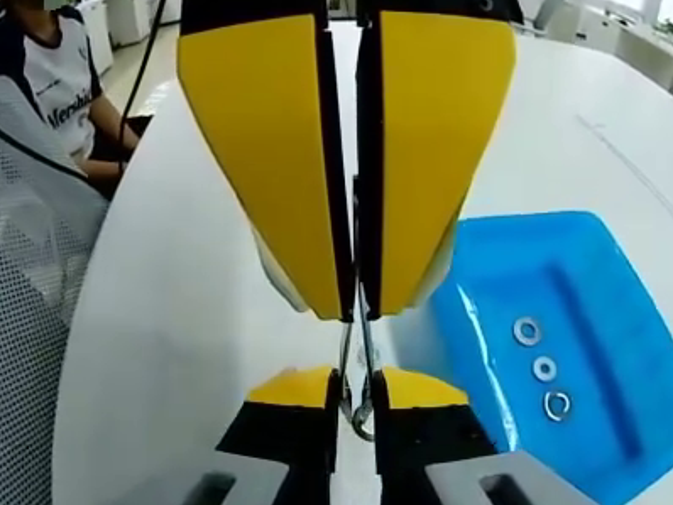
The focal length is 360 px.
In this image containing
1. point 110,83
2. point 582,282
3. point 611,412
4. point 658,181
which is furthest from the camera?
point 110,83

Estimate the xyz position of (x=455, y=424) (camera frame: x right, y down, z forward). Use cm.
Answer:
(2.7, 4.2, 7.5)

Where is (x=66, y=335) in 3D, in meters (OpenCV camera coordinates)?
(-0.200, 0.068, 0.205)

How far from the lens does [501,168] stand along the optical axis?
0.308 metres

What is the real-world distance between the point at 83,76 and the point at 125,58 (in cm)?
312.3

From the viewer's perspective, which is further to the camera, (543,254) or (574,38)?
(574,38)

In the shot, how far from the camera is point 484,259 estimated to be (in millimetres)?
203

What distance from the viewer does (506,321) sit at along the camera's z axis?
200 mm

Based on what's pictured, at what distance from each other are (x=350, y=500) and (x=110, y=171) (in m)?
0.745

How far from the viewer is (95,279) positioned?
21.8cm

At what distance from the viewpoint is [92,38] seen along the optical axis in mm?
2199

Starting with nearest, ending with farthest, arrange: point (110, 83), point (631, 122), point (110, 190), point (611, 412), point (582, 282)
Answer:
point (611, 412) < point (582, 282) < point (631, 122) < point (110, 190) < point (110, 83)

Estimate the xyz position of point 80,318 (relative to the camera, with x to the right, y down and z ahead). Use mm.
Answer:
(-175, 50, 196)

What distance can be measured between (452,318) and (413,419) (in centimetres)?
10.4

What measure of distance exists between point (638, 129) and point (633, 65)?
2674 mm

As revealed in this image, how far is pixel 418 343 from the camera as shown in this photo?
0.196 m

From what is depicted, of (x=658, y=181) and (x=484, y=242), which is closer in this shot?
(x=484, y=242)

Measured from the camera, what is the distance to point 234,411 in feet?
0.555

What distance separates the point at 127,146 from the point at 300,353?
818mm

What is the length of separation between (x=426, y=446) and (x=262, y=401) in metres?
0.042

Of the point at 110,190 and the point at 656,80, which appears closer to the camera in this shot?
the point at 110,190

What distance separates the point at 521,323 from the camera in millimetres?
197

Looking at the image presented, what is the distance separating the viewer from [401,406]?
8.4 cm
